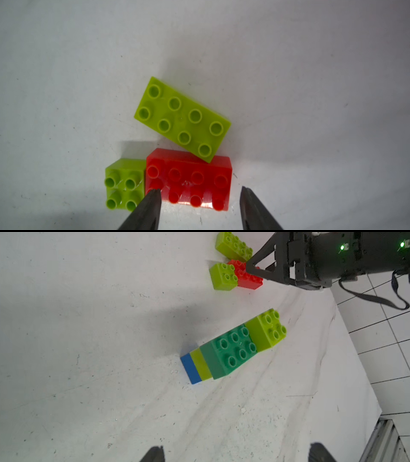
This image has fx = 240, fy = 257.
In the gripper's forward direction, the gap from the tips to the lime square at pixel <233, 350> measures 130mm.
